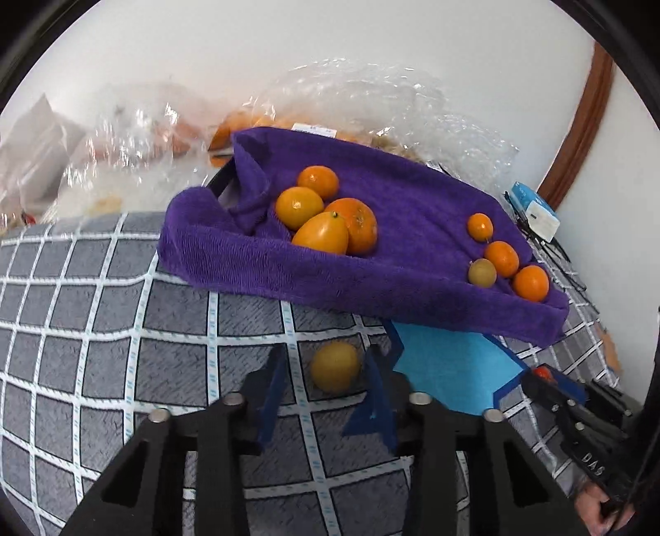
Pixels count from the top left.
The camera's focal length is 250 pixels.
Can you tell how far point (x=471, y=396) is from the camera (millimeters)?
133 mm.

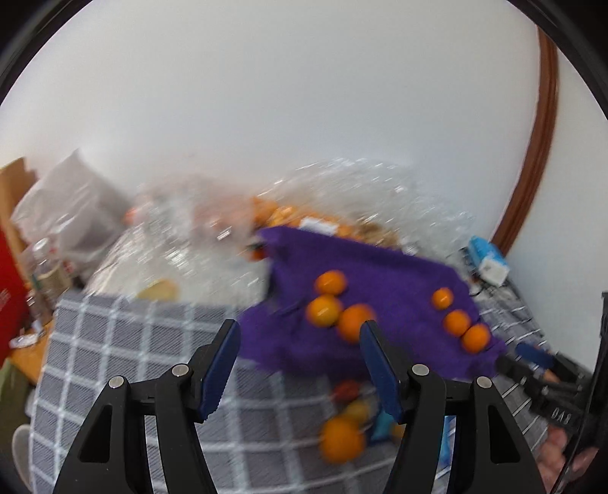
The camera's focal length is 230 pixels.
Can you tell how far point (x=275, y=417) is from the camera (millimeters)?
165 mm.

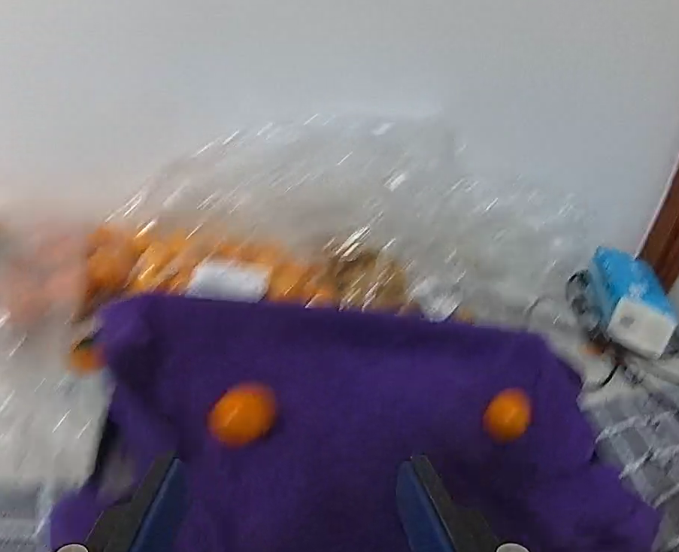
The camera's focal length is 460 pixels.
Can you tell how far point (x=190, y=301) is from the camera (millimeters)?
311 mm.

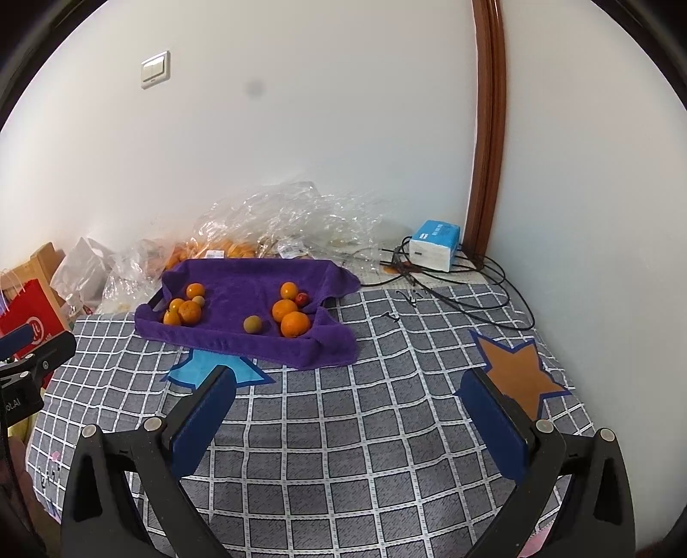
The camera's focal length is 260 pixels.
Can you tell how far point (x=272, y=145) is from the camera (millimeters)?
514 mm.

